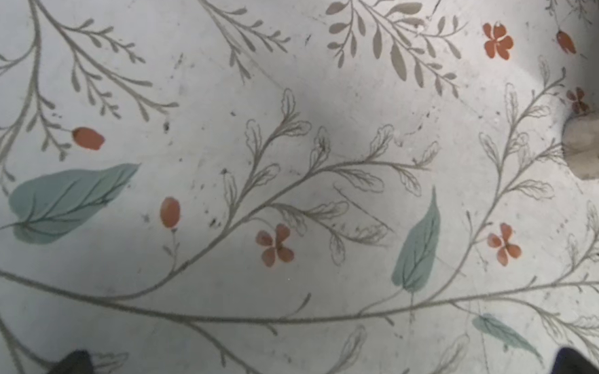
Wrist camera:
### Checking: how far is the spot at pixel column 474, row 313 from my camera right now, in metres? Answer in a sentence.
The spot at pixel column 474, row 313 is at a depth of 0.164 m.

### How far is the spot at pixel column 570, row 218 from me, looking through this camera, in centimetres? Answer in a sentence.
The spot at pixel column 570, row 218 lies at roughly 18.3 cm from the camera.

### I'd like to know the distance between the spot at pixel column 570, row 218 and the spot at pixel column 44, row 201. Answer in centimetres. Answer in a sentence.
Between the spot at pixel column 570, row 218 and the spot at pixel column 44, row 201, the distance is 18.6 cm.

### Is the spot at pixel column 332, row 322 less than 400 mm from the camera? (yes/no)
yes

